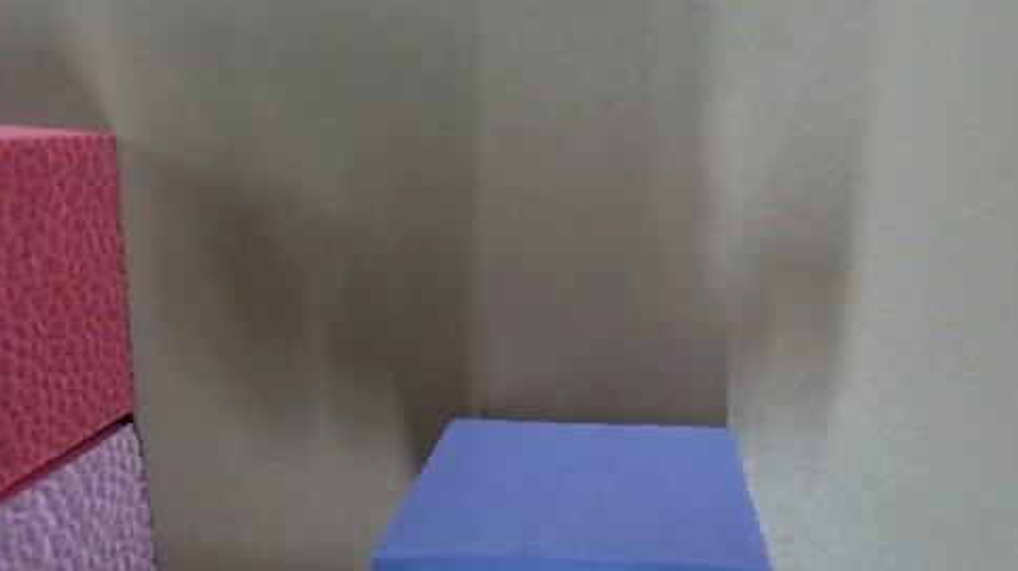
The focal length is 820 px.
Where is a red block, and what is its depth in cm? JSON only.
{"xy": [39, 335], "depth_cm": 14.7}
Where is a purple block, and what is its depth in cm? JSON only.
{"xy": [574, 569], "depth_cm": 11.9}
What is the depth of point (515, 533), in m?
0.125
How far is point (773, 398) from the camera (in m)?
0.176
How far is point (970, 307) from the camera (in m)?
0.171
